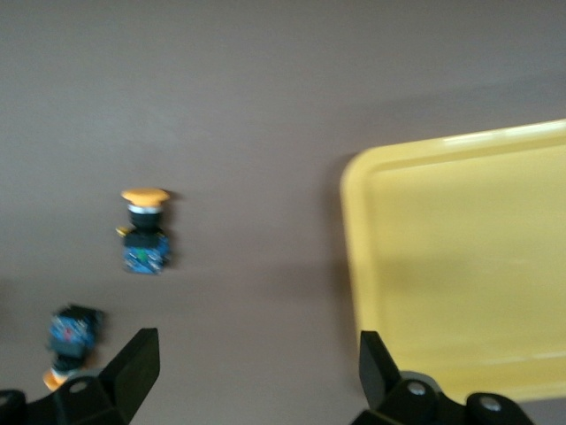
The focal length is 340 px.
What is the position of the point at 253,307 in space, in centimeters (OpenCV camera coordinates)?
(-3.3, 9.8, 35.8)

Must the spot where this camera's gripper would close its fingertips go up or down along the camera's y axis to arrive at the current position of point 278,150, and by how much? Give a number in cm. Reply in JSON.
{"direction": "up", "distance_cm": 12.1}

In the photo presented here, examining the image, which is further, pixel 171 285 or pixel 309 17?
pixel 171 285

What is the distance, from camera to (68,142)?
0.34 metres

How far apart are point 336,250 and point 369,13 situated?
8.80 inches

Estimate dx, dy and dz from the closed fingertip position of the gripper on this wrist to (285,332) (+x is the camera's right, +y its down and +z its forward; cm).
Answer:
(1.1, 6.5, 19.7)

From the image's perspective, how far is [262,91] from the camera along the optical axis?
0.32 meters

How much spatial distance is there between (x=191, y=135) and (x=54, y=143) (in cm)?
13.9

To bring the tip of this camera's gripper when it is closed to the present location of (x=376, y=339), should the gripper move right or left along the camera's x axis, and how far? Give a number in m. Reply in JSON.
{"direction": "right", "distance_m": 0.047}

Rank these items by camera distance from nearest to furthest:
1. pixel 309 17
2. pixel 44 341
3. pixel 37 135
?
pixel 309 17 < pixel 37 135 < pixel 44 341

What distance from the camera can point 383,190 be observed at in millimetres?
334

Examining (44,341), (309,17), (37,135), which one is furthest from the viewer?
(44,341)

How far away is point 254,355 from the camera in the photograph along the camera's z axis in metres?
0.37

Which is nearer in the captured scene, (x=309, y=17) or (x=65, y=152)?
(x=309, y=17)

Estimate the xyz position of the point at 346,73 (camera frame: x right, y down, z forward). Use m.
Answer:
(0.057, -0.131, 0.319)

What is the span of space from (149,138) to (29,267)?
7.62 inches

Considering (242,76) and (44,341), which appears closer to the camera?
(242,76)

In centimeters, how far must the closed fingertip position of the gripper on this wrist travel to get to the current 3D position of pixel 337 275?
19.6

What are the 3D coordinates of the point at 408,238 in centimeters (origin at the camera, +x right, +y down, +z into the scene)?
(12.2, 2.5, 34.0)

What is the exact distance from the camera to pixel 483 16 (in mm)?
307

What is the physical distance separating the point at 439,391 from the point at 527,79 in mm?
325

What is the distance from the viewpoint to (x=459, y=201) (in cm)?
33.3

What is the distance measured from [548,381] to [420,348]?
0.12 metres

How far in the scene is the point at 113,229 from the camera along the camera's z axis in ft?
1.15

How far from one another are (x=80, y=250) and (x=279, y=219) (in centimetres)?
21.2

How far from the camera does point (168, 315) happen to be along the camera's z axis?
1.194ft

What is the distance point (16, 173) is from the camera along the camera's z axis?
34.5cm
